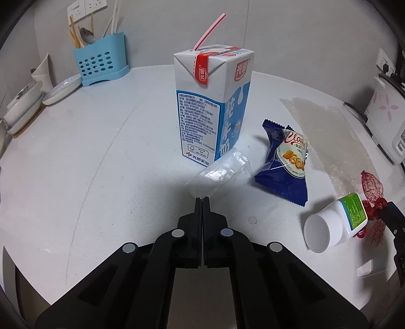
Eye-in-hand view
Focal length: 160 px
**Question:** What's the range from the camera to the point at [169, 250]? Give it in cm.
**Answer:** About 6.4 cm

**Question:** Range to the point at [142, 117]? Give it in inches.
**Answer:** About 8.4 in

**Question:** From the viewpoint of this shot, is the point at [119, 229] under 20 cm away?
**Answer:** Yes

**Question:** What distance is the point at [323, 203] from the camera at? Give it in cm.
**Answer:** About 13.5 cm

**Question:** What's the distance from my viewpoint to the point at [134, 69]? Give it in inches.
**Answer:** About 14.5 in

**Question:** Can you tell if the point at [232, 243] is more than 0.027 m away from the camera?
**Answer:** Yes

